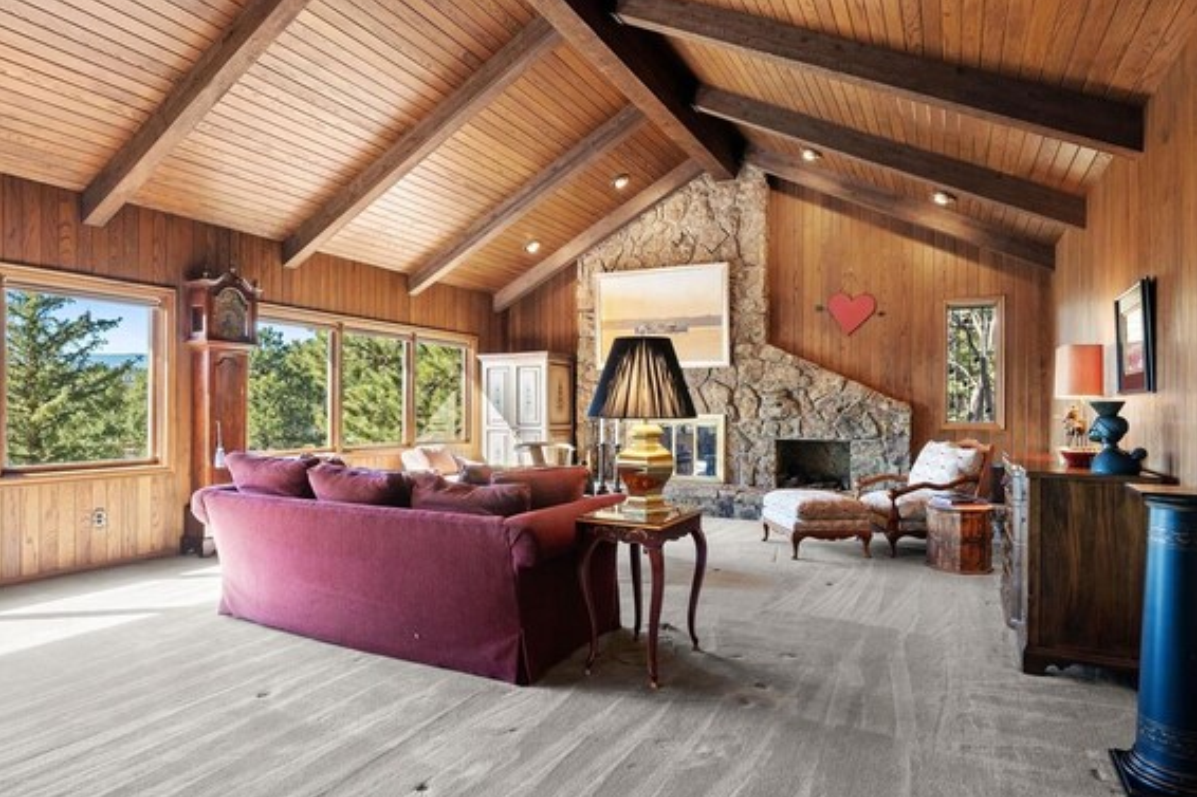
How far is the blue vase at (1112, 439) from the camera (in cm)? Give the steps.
Edge pixels: (1118, 399), (1118, 476)
Real size ≈ 33.7 cm
Apparent size = 476 - 399 = 77 px
Focal length ≈ 700 px
Depth = focal length · real size / apparent size = 700 · 33.7 / 77 = 306.4 cm
